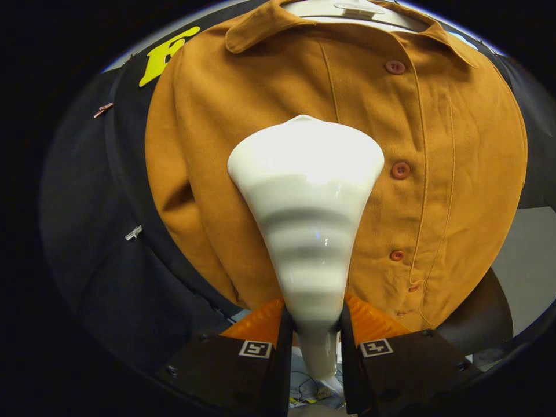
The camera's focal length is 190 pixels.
Is the surface at <445, 272> nearer the camera than the orange-brown buttoned shirt at <463, 174> is? Return a boolean.
Answer:
false
Please tell me the depth of the white garment steamer at <306, 208> as seen from the camera. A rough figure will do.
Answer:
about 4 in
quick q: the surface at <424, 165> under 2.2 in from the cam? Return a boolean.
Answer:
false
Distance of the white garment steamer at <306, 208> relative to the orange-brown buttoned shirt at <463, 174>? A rough figure will do.
Answer:
about 5 in
